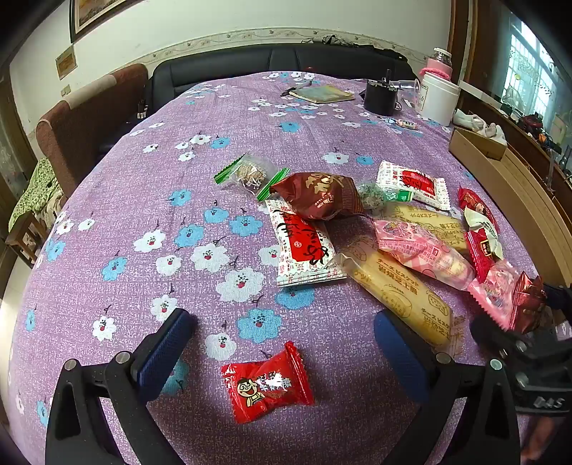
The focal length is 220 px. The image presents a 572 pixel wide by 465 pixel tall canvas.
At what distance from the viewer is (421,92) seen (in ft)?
0.994

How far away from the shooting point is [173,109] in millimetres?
318

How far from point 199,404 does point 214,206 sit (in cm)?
13.6

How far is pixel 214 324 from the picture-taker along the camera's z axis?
0.357 ft

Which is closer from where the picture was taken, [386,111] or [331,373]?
[331,373]

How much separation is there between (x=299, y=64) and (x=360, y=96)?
1.040 meters

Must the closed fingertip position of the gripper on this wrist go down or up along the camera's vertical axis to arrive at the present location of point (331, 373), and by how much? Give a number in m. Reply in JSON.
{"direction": "down", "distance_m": 0.029}

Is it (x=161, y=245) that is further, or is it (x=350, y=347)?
(x=161, y=245)

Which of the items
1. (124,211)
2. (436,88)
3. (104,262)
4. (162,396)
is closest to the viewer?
(162,396)

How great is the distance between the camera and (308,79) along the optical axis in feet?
1.394

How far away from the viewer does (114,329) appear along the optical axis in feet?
0.325

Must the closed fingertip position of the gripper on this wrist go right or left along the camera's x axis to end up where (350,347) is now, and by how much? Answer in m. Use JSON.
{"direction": "right", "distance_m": 0.036}

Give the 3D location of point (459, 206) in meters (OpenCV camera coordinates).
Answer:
(0.184, -0.042, 0.171)

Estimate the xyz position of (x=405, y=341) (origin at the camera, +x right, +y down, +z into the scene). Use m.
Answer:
(0.050, 0.039, 0.074)

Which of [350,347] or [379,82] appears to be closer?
[350,347]

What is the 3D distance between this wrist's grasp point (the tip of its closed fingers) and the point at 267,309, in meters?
0.017

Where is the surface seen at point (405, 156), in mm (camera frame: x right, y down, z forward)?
(145, -106, 214)

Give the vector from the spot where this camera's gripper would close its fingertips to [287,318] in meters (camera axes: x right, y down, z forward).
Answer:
(0.003, 0.004, -0.018)

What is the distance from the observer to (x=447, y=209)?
0.162m

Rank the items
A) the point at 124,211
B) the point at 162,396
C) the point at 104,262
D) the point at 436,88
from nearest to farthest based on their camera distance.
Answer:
the point at 162,396
the point at 104,262
the point at 124,211
the point at 436,88

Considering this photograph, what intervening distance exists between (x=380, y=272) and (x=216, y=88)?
1.755ft

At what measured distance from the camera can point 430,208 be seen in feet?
0.554

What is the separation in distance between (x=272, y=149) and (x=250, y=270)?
14.2 centimetres

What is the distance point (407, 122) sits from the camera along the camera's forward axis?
276 mm

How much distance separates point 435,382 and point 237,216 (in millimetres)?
152

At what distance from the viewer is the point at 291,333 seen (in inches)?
4.23

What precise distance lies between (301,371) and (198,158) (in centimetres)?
21.4
